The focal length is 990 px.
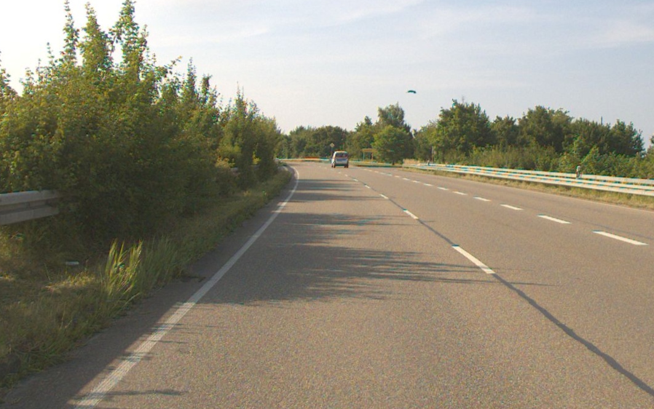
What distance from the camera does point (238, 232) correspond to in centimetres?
2035

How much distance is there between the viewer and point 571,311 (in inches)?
406

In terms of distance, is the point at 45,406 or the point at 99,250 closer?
the point at 45,406

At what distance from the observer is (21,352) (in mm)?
7183

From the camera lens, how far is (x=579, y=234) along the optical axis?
2117 cm

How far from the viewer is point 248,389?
677 centimetres

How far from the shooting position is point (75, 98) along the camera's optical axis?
12.3m

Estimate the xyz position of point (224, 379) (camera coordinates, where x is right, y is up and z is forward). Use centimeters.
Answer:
(-71, -116, 701)

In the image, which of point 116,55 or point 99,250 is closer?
point 99,250

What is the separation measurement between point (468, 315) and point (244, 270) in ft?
14.7

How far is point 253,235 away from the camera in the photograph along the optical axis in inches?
769

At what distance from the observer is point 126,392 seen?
6.70m

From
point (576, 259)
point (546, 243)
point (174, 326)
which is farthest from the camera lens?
point (546, 243)

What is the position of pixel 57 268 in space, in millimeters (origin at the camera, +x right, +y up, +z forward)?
(-3052, -687, 11476)

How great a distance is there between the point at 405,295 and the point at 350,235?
28.1 ft

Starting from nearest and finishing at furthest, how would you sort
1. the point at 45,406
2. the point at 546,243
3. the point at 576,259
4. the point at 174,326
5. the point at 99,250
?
the point at 45,406 < the point at 174,326 < the point at 99,250 < the point at 576,259 < the point at 546,243

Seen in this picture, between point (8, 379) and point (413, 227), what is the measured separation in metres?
16.2

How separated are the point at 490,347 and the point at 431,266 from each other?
6.26 m

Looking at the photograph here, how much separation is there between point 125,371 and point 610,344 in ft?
13.1

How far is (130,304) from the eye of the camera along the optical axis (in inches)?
395

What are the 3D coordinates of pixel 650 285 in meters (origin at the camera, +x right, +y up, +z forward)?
(4.13, -0.98, 12.54)

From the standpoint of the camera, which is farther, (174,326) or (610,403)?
(174,326)

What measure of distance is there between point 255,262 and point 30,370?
25.2 feet
